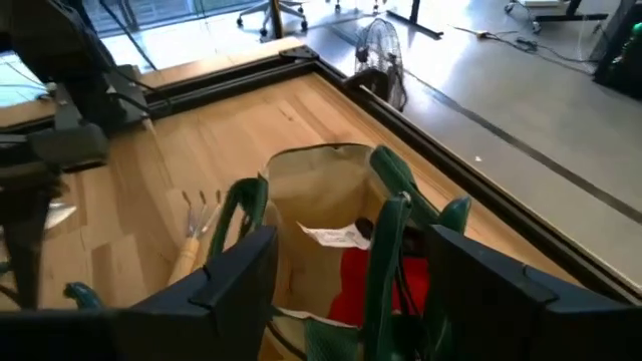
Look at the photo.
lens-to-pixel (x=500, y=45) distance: 2.638 m.
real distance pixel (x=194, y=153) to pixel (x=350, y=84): 0.275 m.
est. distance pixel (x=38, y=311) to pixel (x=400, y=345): 0.139 m.
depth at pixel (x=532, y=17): 2.820 m.
